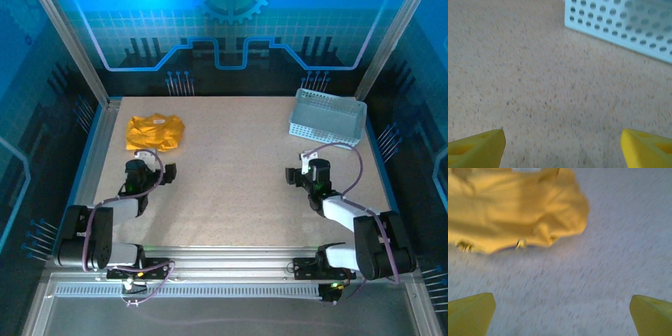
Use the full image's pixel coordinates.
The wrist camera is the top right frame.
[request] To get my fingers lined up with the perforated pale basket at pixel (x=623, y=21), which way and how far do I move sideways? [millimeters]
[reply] For the perforated pale basket at pixel (x=623, y=21): 87 mm to the right.
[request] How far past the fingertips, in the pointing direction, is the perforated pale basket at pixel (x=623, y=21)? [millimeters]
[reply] The perforated pale basket at pixel (x=623, y=21): 146 mm.
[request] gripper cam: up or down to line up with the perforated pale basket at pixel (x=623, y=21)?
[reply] Up, as the camera sees it.
